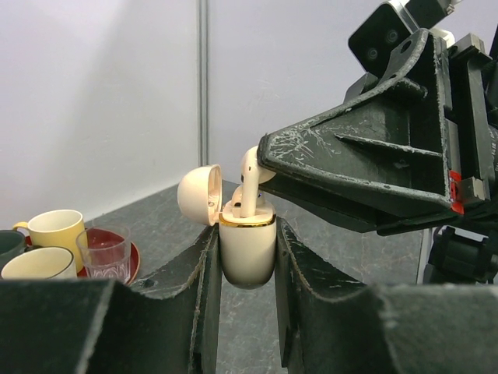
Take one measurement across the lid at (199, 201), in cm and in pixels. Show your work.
Physical size: about 2.1 cm
Edge pixels: (199, 167), (199, 223)
Size in pixels = 223 - 167 = 56 px
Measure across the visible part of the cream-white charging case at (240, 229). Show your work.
Physical size: about 5.0 cm
Edge pixels: (198, 167), (271, 274)
Size in pixels = sqrt((271 - 198)^2 + (274 - 167)^2) = 130 px
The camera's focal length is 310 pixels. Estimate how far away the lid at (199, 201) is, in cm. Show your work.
Distance = focal length * physical size / size in pixels = 310 * 2.1 / 56 = 11.6 cm
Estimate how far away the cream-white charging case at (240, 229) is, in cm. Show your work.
Distance = focal length * physical size / size in pixels = 310 * 5.0 / 130 = 11.9 cm
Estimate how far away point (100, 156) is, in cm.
75.6
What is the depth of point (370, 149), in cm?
13.6
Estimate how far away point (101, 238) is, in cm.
54.3
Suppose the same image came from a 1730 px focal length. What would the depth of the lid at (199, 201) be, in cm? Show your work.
Distance = focal length * physical size / size in pixels = 1730 * 2.1 / 56 = 64.9 cm
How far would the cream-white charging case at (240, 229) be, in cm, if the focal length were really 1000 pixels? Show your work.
Distance = focal length * physical size / size in pixels = 1000 * 5.0 / 130 = 38.5 cm
